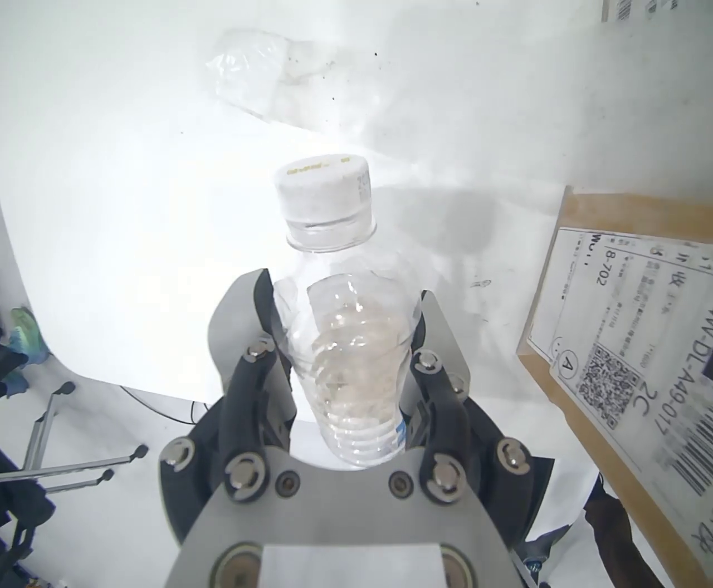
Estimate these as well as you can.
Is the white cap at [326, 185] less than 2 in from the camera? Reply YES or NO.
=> NO
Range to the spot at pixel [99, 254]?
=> The depth is 219 mm.
